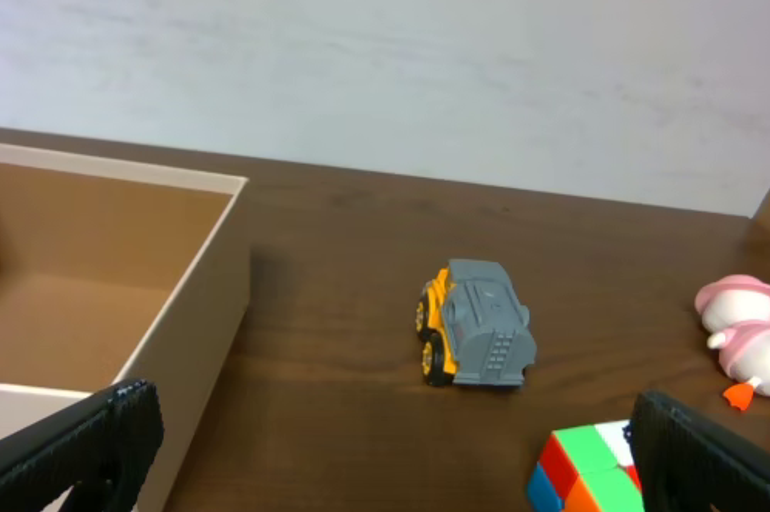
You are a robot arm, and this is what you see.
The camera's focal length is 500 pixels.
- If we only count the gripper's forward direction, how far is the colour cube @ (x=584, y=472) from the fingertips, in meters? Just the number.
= 0.097
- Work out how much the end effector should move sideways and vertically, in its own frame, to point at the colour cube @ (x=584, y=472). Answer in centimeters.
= 9.0 right, then 12.5 down
